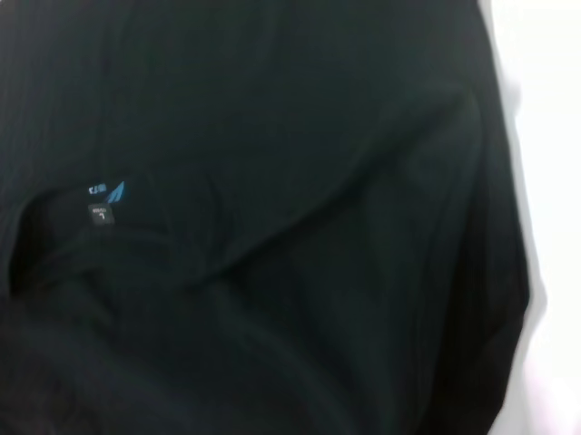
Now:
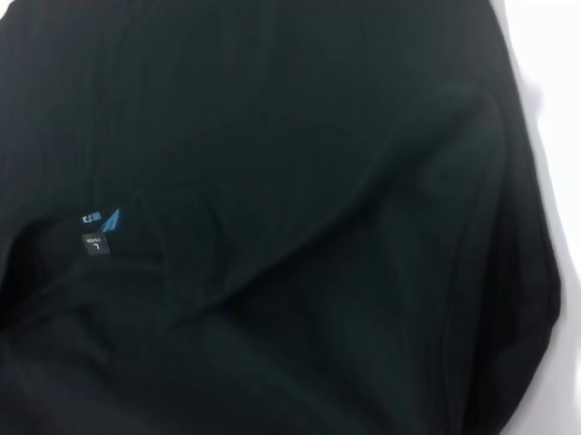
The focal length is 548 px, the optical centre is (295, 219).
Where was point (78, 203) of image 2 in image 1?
[85, 175]
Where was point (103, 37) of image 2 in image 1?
[112, 16]
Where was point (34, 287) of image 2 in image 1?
[41, 253]
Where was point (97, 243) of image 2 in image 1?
[103, 213]
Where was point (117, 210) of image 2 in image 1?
[122, 183]
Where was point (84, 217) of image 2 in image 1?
[91, 189]
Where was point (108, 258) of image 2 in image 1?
[113, 228]
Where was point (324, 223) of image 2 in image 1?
[318, 202]
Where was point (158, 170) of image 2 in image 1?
[163, 147]
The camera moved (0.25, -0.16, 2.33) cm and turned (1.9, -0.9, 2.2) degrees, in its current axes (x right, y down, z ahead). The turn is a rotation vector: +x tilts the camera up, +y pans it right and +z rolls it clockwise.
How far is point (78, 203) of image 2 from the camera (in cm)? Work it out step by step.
In image 1: (85, 175)
Lens distortion: small
Without the rotation = (85, 175) rotated by (-1.9, 0.9, -2.2) degrees = (94, 201)
Parallax in x = 94 − 78 = 16 px
Pixels from centre = 94 − 295 = -201 px
Depth = (focal length × move right − pixels from centre × move ahead) ÷ parallax = (548 × 0.25 − (-201) × 2.33) ÷ 16 = (137 − (-468.33)) ÷ 16 = 605.33 ÷ 16 = 37.8 cm
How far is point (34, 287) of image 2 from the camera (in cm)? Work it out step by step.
In image 1: (41, 253)
Lens distortion: small
Without the rotation = (41, 253) rotated by (-1.9, 0.9, -2.2) degrees = (52, 281)
Parallax in x = 52 − 34 = 18 px
Pixels from centre = 52 − 295 = -243 px
Depth = (focal length × move right − pixels from centre × move ahead) ÷ parallax = (548 × 0.25 − (-243) × 2.33) ÷ 18 = (137 − (-566.19)) ÷ 18 = 703.19 ÷ 18 = 39.1 cm
